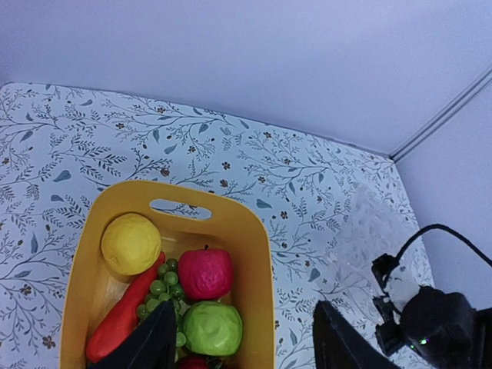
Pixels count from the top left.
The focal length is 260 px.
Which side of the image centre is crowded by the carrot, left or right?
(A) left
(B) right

(A)

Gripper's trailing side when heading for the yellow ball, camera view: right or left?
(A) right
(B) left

(A)

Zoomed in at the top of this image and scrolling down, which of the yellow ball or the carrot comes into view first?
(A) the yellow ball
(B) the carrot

(A)

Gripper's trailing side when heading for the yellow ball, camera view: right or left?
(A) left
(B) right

(B)

